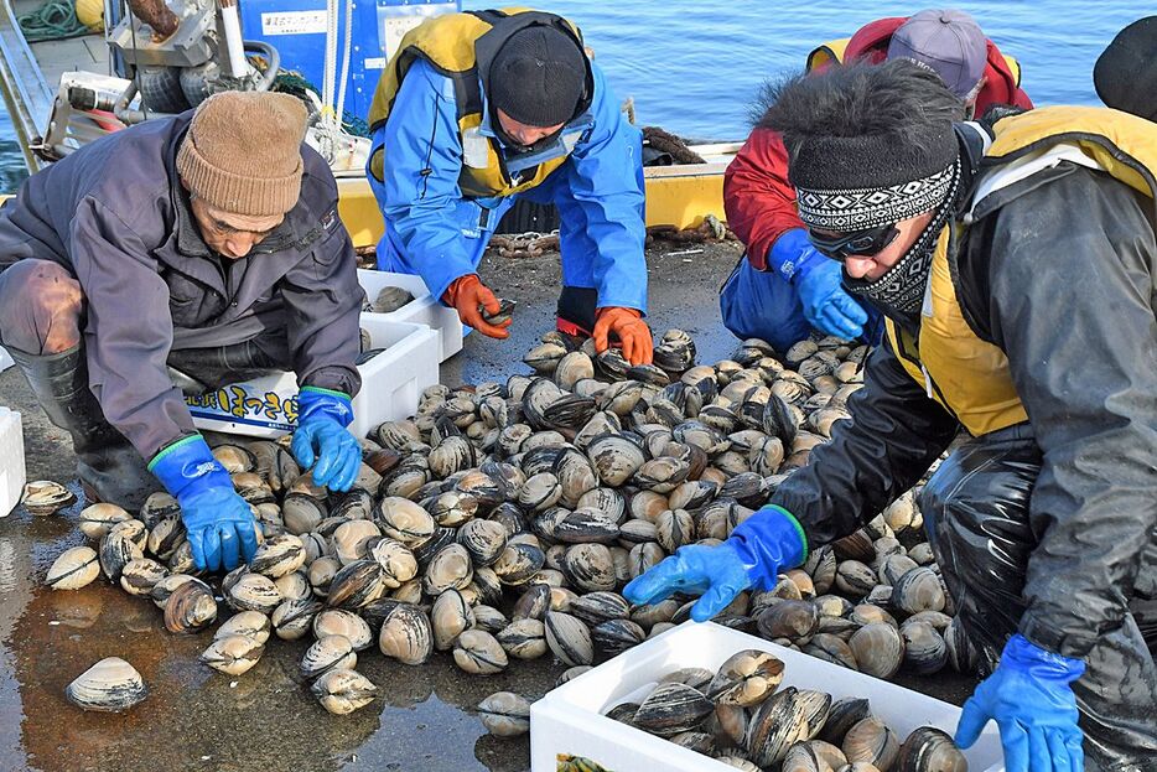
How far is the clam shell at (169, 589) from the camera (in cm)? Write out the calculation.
Endpoints: (155, 605), (194, 576)
Real size ≈ 10.6 cm
Size in pixels = sqrt((194 - 155)^2 + (605 - 576)^2) = 49 px
Focal length ≈ 1240 px
Depth = focal length * real size / size in pixels = 1240 * 10.6 / 49 = 268.2 cm
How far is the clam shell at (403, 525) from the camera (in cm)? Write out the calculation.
Endpoints: (378, 505), (432, 536)
Real size ≈ 14.2 cm
Size in pixels = sqrt((432 - 378)^2 + (536 - 505)^2) = 62 px
Depth = focal length * real size / size in pixels = 1240 * 14.2 / 62 = 284.0 cm
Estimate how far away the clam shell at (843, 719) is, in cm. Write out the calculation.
Endpoints: (823, 740), (865, 698)
Real size ≈ 9.7 cm
Size in pixels = sqrt((865 - 823)^2 + (740 - 698)^2) = 59 px
Depth = focal length * real size / size in pixels = 1240 * 9.7 / 59 = 203.9 cm
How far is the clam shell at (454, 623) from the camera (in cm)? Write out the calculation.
Endpoints: (449, 589), (449, 649)
Real size ≈ 12.5 cm
Size in pixels = 649 - 589 = 60 px
Depth = focal length * real size / size in pixels = 1240 * 12.5 / 60 = 258.3 cm
